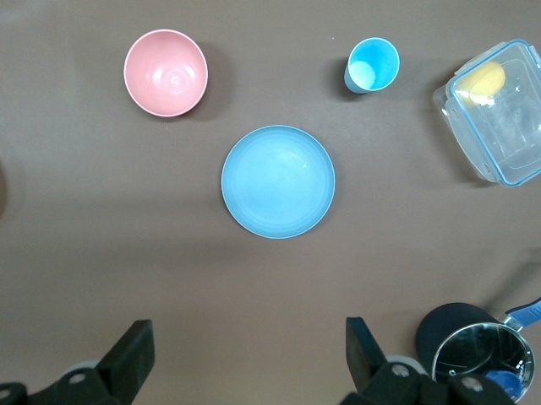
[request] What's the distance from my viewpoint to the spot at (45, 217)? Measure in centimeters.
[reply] 61.4
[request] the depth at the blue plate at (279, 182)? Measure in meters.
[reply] 0.594
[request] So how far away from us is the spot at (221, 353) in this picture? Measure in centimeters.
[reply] 64.7
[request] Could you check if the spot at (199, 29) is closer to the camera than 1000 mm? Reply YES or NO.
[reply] YES.
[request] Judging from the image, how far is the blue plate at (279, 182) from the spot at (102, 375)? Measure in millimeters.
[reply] 497
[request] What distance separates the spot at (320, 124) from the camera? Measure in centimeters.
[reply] 58.4
